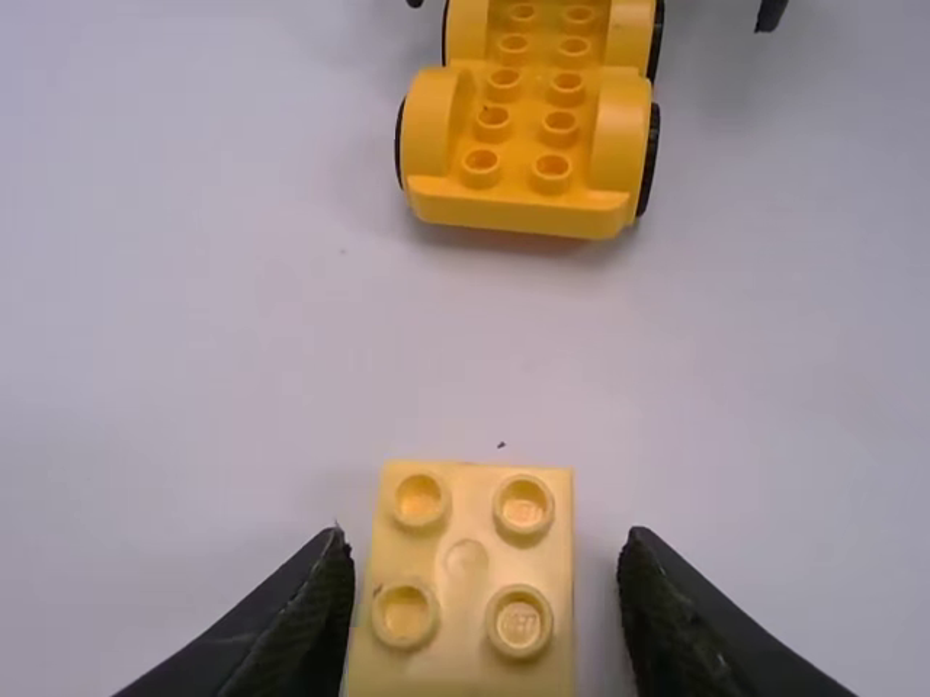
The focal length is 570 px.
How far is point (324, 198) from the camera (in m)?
0.158
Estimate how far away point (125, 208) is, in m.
0.161
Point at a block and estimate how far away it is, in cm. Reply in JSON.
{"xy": [462, 616], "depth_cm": 8.1}
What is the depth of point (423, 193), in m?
0.130
